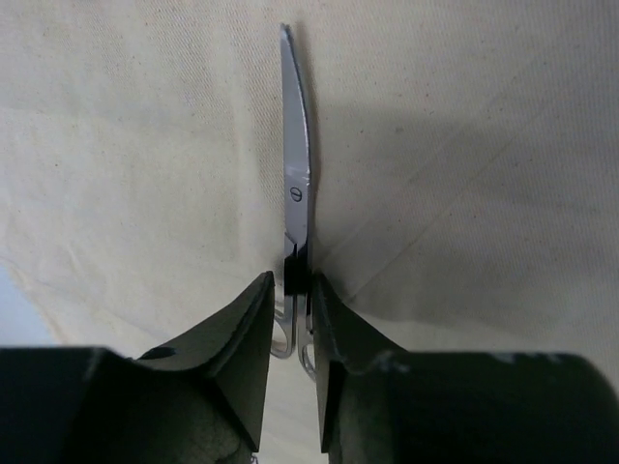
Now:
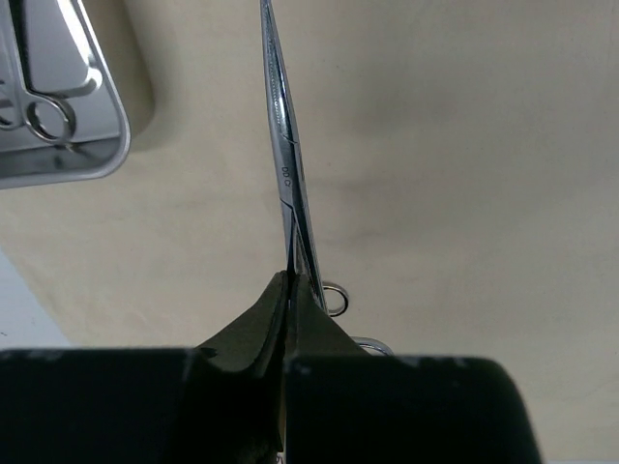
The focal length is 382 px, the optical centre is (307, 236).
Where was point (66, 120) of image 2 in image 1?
out of view
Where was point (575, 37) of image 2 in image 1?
out of view
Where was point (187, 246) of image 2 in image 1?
[133, 193]
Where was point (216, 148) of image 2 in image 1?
[191, 38]
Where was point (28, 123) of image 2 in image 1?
out of view
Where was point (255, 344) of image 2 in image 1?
on the gripper
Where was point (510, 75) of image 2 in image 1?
out of view
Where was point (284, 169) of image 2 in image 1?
moved
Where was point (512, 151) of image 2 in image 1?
out of view
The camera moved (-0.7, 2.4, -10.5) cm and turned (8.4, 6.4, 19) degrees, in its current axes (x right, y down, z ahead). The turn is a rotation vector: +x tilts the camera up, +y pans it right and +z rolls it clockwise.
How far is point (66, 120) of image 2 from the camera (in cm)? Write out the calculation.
Match in image 1: out of view, so can't triangulate
Estimated depth ~ 21.0 cm
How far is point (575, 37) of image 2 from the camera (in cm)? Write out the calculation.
Match in image 1: out of view, so can't triangulate
Estimated depth ~ 16.7 cm
